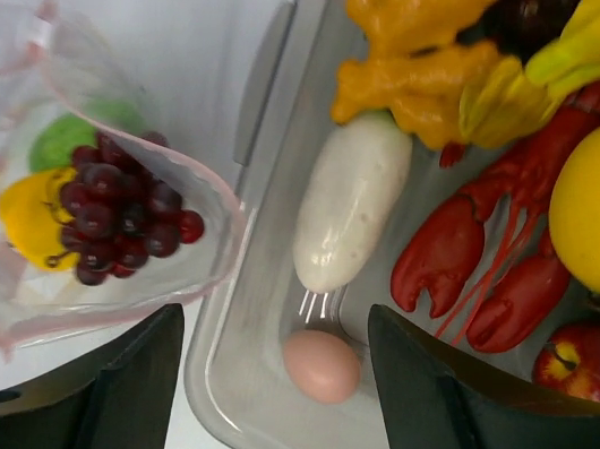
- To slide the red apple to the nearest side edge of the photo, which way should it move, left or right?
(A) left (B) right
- B
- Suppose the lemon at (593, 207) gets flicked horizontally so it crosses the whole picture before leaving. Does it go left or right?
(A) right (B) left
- B
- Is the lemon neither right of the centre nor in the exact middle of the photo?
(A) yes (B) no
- B
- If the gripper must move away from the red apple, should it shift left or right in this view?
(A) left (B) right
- A
